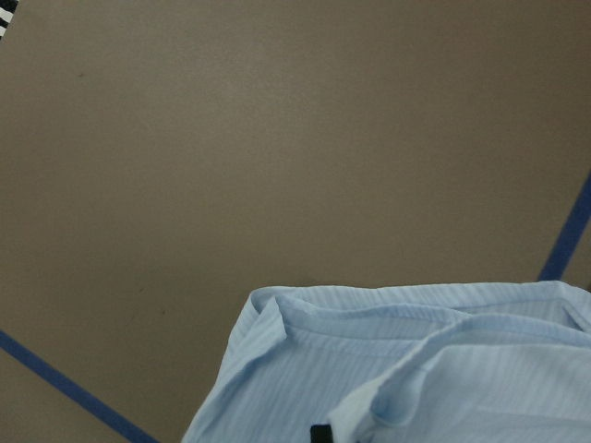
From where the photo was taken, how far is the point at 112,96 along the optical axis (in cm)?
29.0

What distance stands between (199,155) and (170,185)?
0.027 meters

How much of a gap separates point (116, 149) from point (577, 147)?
27.3 cm

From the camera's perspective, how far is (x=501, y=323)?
217 mm

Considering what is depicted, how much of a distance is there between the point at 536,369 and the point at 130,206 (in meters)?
0.247

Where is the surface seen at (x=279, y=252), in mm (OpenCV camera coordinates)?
(-10, 19, 252)

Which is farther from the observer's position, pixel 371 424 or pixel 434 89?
pixel 434 89

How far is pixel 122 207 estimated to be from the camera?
0.277 meters

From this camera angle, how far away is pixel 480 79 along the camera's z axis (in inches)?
9.29

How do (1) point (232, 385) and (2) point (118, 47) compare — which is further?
(2) point (118, 47)

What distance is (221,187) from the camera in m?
0.265

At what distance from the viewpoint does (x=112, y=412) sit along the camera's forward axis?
0.263m

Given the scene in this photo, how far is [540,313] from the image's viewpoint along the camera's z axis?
0.216 m

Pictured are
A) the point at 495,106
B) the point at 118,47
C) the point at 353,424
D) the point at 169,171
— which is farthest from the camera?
the point at 118,47

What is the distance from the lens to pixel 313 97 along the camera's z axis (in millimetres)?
258

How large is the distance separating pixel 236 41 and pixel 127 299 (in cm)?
17.9

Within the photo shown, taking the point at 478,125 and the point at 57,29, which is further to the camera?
the point at 57,29

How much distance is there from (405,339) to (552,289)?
7.8 centimetres

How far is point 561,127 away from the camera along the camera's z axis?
22.4cm

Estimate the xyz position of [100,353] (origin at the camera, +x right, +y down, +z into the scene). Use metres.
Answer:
(-0.124, 0.084, 0.269)

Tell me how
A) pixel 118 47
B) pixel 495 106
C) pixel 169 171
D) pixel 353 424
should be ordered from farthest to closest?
pixel 118 47, pixel 169 171, pixel 495 106, pixel 353 424

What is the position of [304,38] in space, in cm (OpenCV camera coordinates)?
(0.5, -11.2, 26.3)
